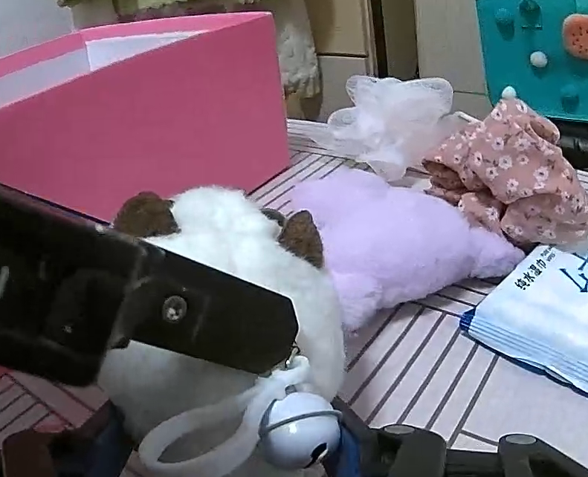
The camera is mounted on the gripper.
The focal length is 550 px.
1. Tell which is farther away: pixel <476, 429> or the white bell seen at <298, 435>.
Checking pixel <476, 429> against the white bell seen at <298, 435>, the farther from the camera turns out to be pixel <476, 429>.
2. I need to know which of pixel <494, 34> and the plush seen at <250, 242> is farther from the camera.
Of pixel <494, 34> and the plush seen at <250, 242>, the one sitting further away is pixel <494, 34>.
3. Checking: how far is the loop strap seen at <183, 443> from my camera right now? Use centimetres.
The loop strap seen at <183, 443> sits 11.4 cm from the camera.
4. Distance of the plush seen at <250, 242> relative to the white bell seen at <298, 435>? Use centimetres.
Measured in 3D, the distance from the white bell seen at <298, 435> to the plush seen at <250, 242> is 5.0 cm.
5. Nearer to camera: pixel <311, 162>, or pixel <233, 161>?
Of pixel <311, 162> and pixel <233, 161>, nearest the camera position is pixel <233, 161>.
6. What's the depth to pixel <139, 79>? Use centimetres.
Pixel <139, 79> is at a depth of 25.9 cm.
